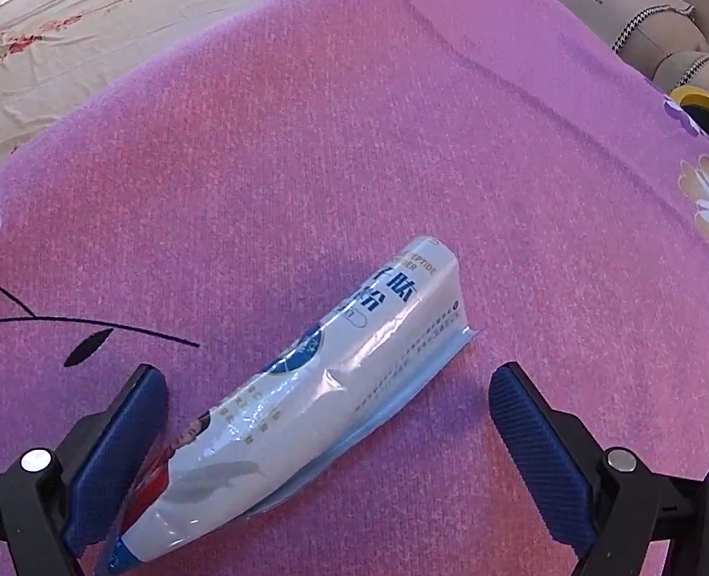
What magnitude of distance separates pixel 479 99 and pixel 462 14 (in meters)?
0.063

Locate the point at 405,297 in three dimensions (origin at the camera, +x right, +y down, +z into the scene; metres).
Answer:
(0.013, 0.002, 0.105)

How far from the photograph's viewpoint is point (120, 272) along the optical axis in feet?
0.387

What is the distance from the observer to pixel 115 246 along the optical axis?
0.389 feet

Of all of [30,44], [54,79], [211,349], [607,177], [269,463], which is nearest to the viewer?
[269,463]

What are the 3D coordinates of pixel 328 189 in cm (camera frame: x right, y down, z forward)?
(-0.8, -3.2, 13.9)

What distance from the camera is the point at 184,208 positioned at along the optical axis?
0.126 m

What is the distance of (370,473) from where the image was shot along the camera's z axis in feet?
0.361

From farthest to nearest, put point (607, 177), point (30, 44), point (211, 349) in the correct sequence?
point (30, 44) > point (607, 177) > point (211, 349)

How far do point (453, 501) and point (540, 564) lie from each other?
0.038 metres

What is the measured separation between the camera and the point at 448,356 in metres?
0.118

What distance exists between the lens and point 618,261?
145mm

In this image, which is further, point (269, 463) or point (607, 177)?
point (607, 177)

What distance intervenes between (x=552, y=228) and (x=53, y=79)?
129.5cm

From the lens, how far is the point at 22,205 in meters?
0.108

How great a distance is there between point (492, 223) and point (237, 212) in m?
0.087

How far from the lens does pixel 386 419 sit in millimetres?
110

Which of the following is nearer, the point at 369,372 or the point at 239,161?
the point at 369,372

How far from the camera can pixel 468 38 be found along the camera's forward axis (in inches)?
7.02

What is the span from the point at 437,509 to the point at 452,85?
15.9cm

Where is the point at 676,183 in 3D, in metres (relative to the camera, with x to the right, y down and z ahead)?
(0.166, -0.049, 0.169)

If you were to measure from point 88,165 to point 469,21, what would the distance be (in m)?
0.189
